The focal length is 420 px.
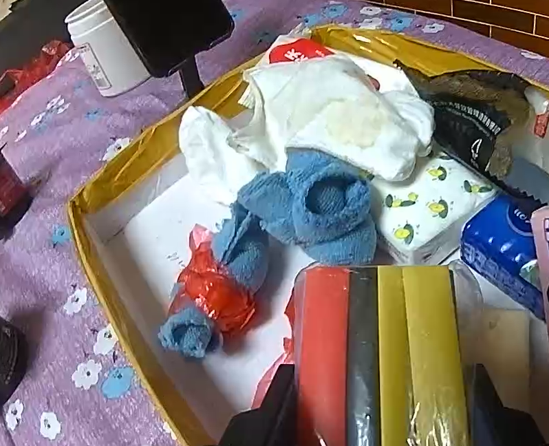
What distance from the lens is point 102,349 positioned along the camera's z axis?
8.64 inches

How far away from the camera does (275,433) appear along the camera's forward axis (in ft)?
0.28

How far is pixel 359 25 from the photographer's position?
1.136 feet

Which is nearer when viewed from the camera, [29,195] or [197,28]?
[197,28]

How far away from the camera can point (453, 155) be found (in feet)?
0.61

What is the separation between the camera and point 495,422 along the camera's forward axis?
7.6 cm

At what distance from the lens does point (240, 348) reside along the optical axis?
189mm

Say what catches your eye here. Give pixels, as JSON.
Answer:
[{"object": "gold-rimmed tray", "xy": [122, 297]}]

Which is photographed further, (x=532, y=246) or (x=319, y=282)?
(x=532, y=246)

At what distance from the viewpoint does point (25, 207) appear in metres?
0.34

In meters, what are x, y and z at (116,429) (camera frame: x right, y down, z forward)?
(-0.085, 0.098, 0.184)

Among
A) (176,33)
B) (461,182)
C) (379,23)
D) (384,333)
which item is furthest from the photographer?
(379,23)

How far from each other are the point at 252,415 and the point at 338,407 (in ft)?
0.07

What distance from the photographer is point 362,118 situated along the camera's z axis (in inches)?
7.33

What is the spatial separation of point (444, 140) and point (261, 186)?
0.291ft

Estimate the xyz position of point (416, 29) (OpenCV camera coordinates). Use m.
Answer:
(0.111, -0.168, 0.318)

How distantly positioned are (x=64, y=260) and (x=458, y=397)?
272mm

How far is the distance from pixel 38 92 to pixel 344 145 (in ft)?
1.93
